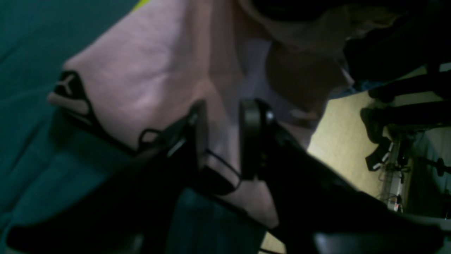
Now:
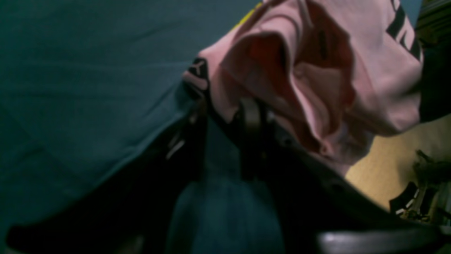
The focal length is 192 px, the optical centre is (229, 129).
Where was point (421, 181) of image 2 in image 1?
[394, 135]
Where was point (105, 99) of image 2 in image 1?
out of view
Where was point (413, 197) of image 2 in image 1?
[388, 151]
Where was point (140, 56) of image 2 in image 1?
out of view
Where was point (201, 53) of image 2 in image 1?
[66, 65]
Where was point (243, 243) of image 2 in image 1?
out of view
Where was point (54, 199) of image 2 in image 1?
out of view
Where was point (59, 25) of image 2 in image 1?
out of view
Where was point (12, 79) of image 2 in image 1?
out of view
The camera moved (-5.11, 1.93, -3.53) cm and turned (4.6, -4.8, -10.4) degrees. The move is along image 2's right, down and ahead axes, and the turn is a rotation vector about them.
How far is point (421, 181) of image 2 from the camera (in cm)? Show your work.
Same point in image 1: (394, 135)
Lens distortion: small
With the camera's turn undone = (394, 135) rotated by (-4.6, 4.8, 10.4) degrees = (421, 186)
Disparity in y = 186 - 181 = 5 px, too small to triangulate
Depth: about 155.6 cm
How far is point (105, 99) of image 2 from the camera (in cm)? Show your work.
Same point in image 1: out of view, so can't triangulate
Depth: about 13.6 cm
